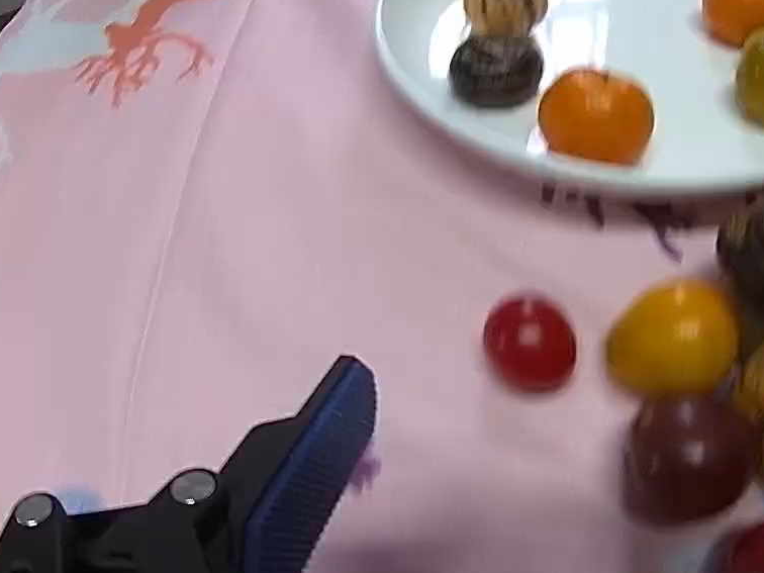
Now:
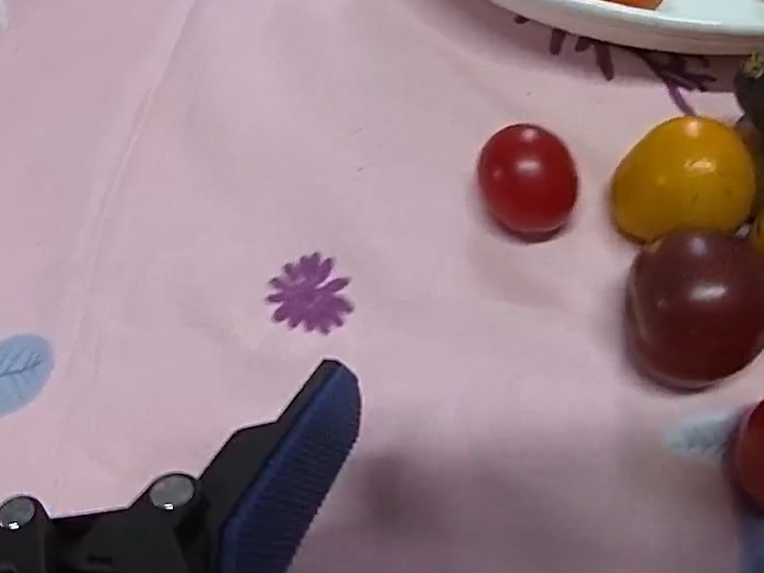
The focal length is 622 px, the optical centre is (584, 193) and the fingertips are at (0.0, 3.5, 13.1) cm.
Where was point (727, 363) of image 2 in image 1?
[715, 502]
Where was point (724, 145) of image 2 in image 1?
[707, 309]
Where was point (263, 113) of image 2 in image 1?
[275, 275]
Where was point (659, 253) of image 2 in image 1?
[651, 421]
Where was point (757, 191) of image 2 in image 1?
[739, 344]
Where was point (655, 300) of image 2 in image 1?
[649, 456]
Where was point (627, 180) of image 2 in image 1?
[620, 340]
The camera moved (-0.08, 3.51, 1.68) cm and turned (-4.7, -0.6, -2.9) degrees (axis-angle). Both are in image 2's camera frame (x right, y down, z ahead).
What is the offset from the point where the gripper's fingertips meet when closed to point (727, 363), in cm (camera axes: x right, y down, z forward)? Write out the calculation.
Match in image 1: (715, 502)
Lens distortion: too large to triangulate
Depth by eye ≈ 14.1 cm
Right of the camera ≈ 3.4 cm
Down from the camera ≈ 4.0 cm
From the fingertips = (right, down, depth) - fingertips = (3.4, 4.0, 14.1) - (0.0, 3.5, 13.1) = (3.4, 0.5, 1.0) cm
Between the fingers? maybe
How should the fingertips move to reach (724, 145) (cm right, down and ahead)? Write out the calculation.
Match in image 1: (707, 309)
Lens distortion: small
Corrected for the turn = (707, 309) rotated by (4.7, 0.6, 2.9) degrees = (708, 263)
Parallax in y = 263 - 145 = 118 px
Pixels from centre = 263 - 193 = 70 px
Depth = (focal length × move down - pixels from centre × move ahead) / parallax = (622 × 3.51 - 70 × 1.68) / 118 = (2183.22 - 117.6) / 118 = 2065.62 / 118 = 17.5 cm
Right of the camera = (x - centre x) × depth / focal length = (724 - 584) × 17.5 / 622 = 3.9 cm
Down from the camera = (y - centre y) × depth / focal length = (145 - 193) × 17.5 / 622 = -1.4 cm
From the fingertips = (right, down, depth) - fingertips = (3.9, -1.4, 17.5) - (0.0, 3.5, 13.1) = (3.9, -4.9, 4.4) cm
Between the fingers? no
